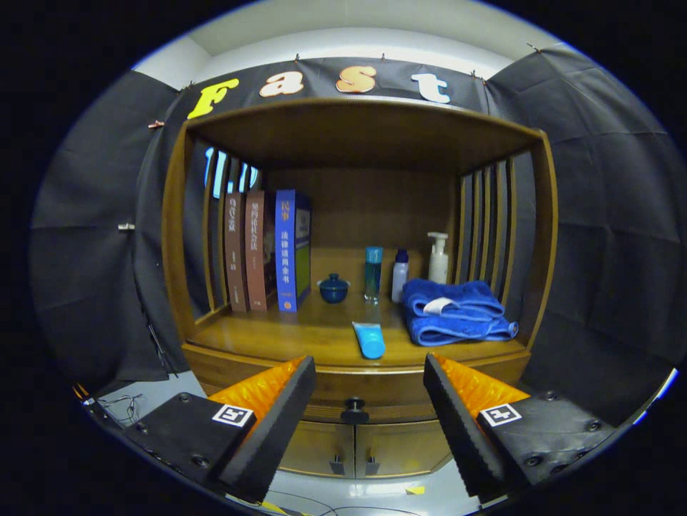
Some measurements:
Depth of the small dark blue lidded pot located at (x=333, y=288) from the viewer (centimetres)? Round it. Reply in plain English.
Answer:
The camera sees the small dark blue lidded pot located at (x=333, y=288) at a depth of 50 cm.
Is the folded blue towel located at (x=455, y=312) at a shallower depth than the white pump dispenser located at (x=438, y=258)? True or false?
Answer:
True
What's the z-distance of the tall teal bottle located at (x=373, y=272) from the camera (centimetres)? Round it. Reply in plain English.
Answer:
The tall teal bottle located at (x=373, y=272) has a depth from the camera of 51 cm.
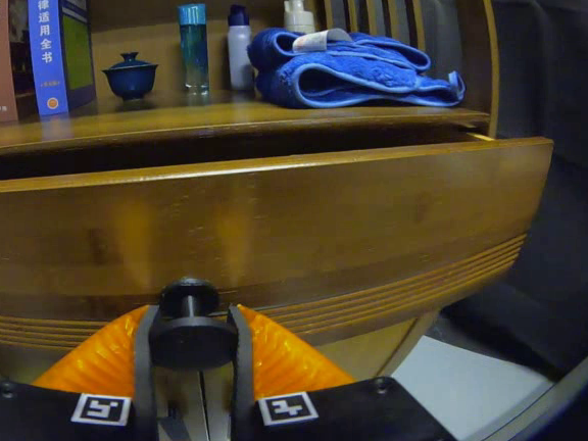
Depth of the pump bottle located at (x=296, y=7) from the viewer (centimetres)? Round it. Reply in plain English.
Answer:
The camera sees the pump bottle located at (x=296, y=7) at a depth of 38 cm.
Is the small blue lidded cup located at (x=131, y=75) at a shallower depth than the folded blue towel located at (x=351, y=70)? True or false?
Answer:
False
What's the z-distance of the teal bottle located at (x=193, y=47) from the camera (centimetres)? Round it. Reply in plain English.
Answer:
The teal bottle located at (x=193, y=47) has a depth from the camera of 36 cm.
